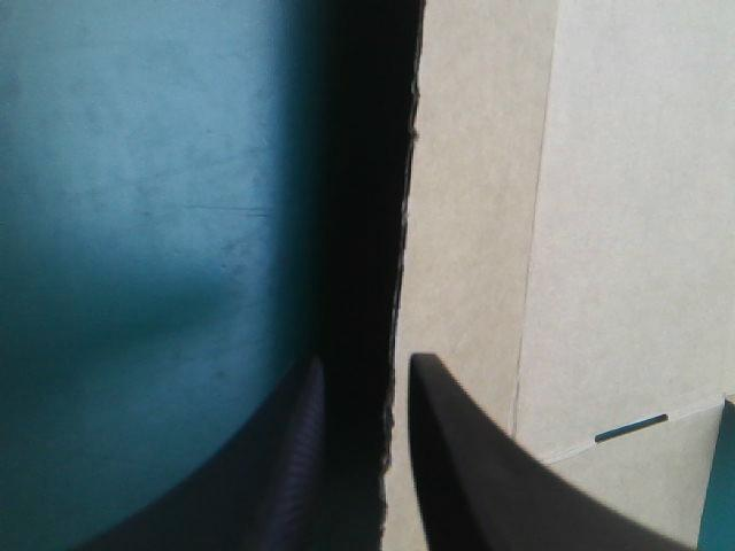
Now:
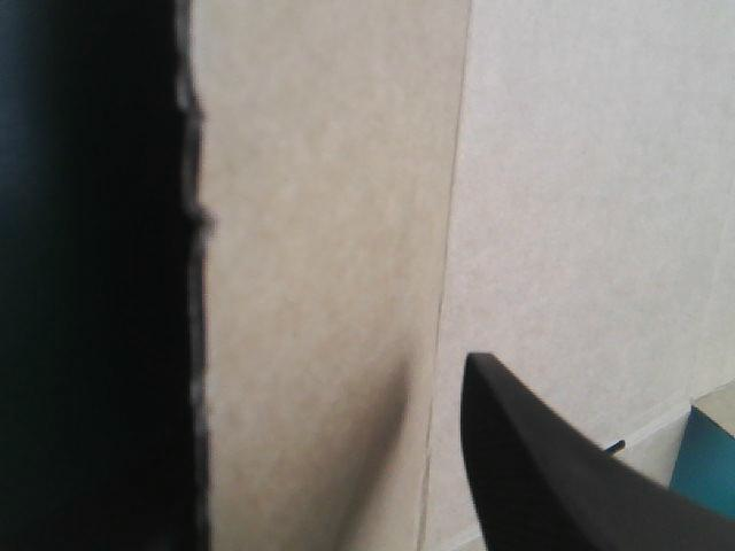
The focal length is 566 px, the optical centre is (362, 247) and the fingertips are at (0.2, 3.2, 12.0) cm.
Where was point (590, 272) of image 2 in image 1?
[634, 263]
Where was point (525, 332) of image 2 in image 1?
[586, 300]
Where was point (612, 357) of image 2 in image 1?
[654, 338]
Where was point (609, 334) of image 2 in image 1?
[650, 317]
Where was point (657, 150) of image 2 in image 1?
[681, 178]
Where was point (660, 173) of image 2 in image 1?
[685, 196]
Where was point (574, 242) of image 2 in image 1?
[621, 238]
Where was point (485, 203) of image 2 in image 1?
[559, 199]
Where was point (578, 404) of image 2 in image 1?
[627, 371]
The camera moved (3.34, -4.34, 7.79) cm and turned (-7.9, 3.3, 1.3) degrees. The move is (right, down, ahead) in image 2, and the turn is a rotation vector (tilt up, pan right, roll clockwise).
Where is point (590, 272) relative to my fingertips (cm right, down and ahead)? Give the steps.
Match in image 1: (634, 263)
Lens distortion: small
Corrected for the turn = (634, 263) rotated by (7.9, -3.3, -1.3) degrees = (596, 180)
Parallax in y = 180 - 272 = -92 px
Pixels from centre = 180 - 247 = -67 px
Depth = (focal length * move down - pixels from centre * move ahead) / parallax = (566 * (-4.34) - (-67) * 7.79) / (-92) = (-2456.44 - (-521.93)) / (-92) = -1934.51 / (-92) = 21.0 cm
Right of the camera = (x - centre x) * depth / focal length = (590 - 362) * 21.0 / 566 = 8.5 cm
Down from the camera = (y - centre y) * depth / focal length = (272 - 247) * 21.0 / 566 = 0.9 cm
From the fingertips = (right, down, depth) - fingertips = (8.5, 0.9, 21.0) - (0.2, 3.2, 12.0) = (8.3, -2.3, 9.0) cm
Between the fingers? no
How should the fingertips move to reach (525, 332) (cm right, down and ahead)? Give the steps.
Match in image 1: (586, 300)
Lens distortion: small
Corrected for the turn = (586, 300) rotated by (7.9, -3.3, -1.3) degrees = (549, 217)
Parallax in y = 217 - 332 = -115 px
Pixels from centre = 217 - 247 = -30 px
Depth = (focal length * move down - pixels from centre * move ahead) / parallax = (566 * (-4.34) - (-30) * 7.79) / (-115) = (-2456.44 - (-233.7)) / (-115) = -2222.74 / (-115) = 19.3 cm
Right of the camera = (x - centre x) * depth / focal length = (525 - 362) * 19.3 / 566 = 5.6 cm
Down from the camera = (y - centre y) * depth / focal length = (332 - 247) * 19.3 / 566 = 2.9 cm
From the fingertips = (right, down, depth) - fingertips = (5.6, 2.9, 19.3) - (0.2, 3.2, 12.0) = (5.4, -0.3, 7.3) cm
Between the fingers? no
